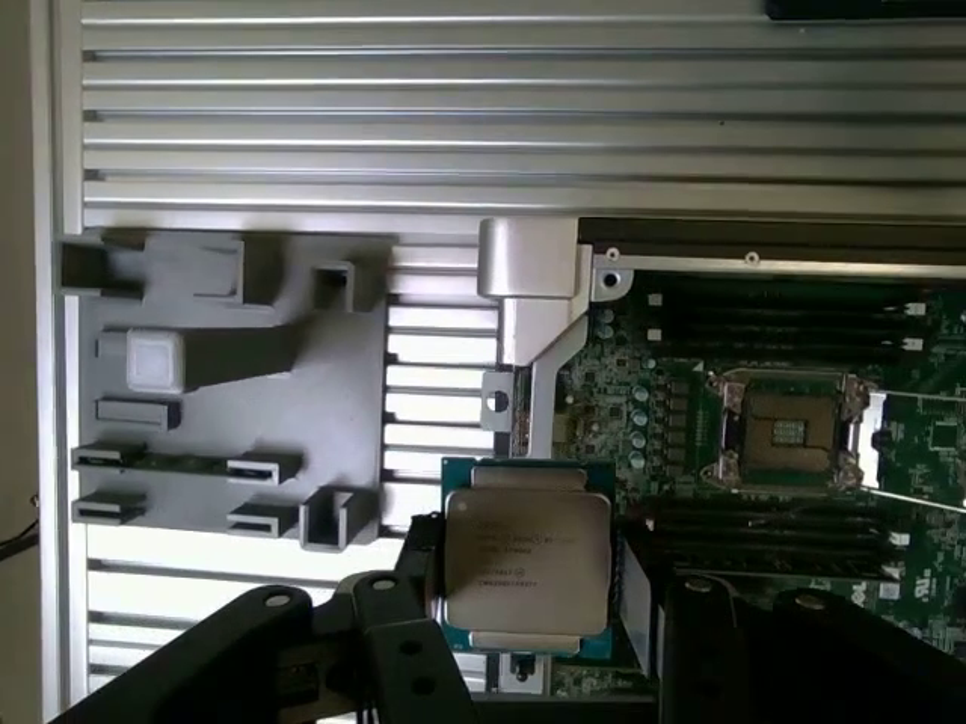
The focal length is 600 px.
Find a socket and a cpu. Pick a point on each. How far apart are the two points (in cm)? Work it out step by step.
Socket: pixel (788, 430), depth ≈ 35.8 cm
Cpu: pixel (527, 551), depth ≈ 13.6 cm
Difference across the image ≈ 17.6 cm
Depth difference = 35.8 − 13.6 = 22.2 cm
Total distance = √(difference across the image² + depth difference²) = √(17.6² + 22.2²) = 28.3 cm
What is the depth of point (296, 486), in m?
0.400
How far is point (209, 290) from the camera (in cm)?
39.5
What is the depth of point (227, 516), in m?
0.382
